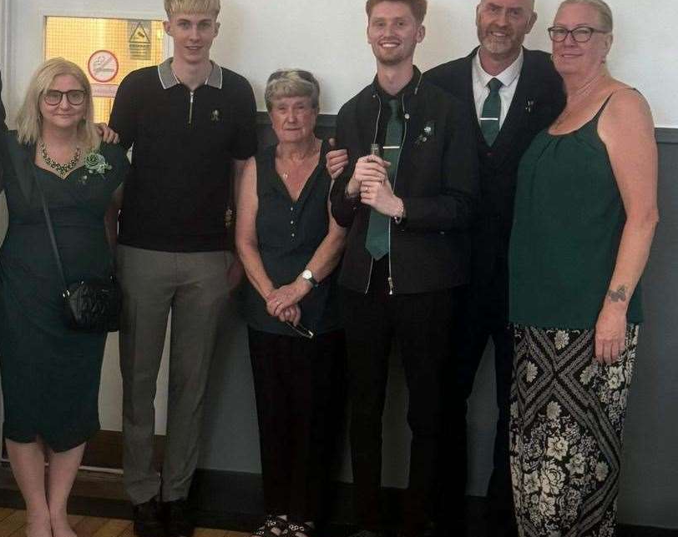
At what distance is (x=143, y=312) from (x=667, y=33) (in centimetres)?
196

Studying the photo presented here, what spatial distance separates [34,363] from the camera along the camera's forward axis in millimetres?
3345

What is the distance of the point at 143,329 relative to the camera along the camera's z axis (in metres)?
3.52

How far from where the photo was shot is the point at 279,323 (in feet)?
11.3

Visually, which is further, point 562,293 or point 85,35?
point 85,35

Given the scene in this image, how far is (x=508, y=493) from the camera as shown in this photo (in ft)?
11.2

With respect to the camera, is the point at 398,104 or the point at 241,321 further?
the point at 241,321

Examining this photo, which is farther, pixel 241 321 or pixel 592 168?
pixel 241 321

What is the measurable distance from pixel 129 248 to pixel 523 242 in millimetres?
1304

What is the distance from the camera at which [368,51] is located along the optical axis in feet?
12.2

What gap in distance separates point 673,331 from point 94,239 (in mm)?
1948

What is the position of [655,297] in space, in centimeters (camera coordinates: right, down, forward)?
(106, 10, 361)

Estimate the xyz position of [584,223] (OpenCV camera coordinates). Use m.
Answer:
(0.68, -0.12, 2.96)

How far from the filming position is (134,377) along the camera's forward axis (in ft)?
11.7

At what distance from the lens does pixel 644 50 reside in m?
3.52

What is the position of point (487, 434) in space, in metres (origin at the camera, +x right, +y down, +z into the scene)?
(0.53, 0.59, 3.79)

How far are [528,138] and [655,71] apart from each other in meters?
0.58

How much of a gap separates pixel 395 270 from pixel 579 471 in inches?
30.6

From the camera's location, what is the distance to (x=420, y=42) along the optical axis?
3346 millimetres

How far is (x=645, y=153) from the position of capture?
2902 mm

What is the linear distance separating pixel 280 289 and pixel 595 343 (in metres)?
1.02
